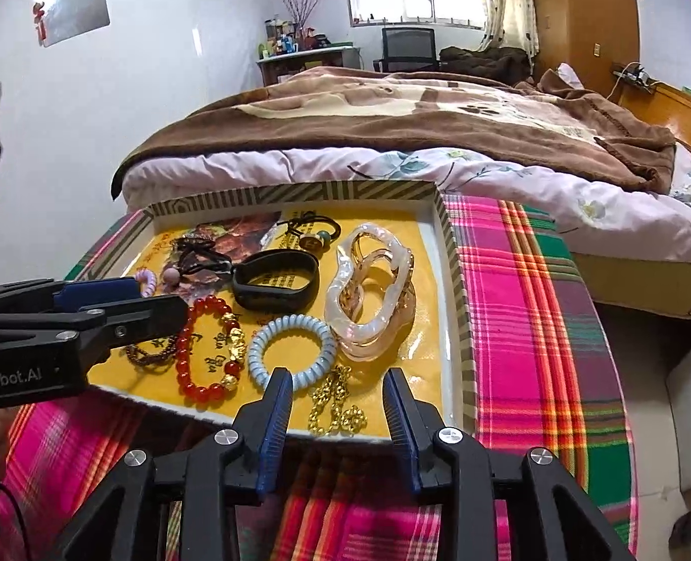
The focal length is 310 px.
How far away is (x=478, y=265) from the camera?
0.235 metres

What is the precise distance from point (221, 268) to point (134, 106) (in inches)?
62.89

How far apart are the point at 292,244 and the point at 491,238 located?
17.9 cm

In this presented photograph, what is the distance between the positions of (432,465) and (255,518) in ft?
0.358

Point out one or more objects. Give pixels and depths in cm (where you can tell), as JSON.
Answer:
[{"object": "red bead bracelet", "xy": [189, 360]}, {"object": "light blue coil band", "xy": [292, 352]}, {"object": "yellow-lined tray", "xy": [454, 274], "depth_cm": 19.3}, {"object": "gold chain", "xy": [335, 408]}]

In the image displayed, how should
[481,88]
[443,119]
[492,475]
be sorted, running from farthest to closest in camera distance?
[481,88] > [443,119] > [492,475]

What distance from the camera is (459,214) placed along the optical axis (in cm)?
28.9

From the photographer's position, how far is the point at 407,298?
191mm

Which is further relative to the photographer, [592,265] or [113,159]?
[113,159]

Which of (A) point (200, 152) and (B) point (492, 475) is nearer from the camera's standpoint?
(B) point (492, 475)

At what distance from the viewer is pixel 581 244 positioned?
18.01 inches

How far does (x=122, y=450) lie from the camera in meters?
0.140

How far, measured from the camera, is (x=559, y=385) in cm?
15.0

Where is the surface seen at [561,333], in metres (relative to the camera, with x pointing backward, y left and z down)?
(-0.177, -0.152, 0.034)

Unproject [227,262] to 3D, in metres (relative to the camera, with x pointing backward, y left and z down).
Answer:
(-0.250, 0.100, -0.016)

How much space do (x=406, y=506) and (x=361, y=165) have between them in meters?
0.525

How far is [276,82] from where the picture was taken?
2200mm

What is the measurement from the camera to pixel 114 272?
266 millimetres
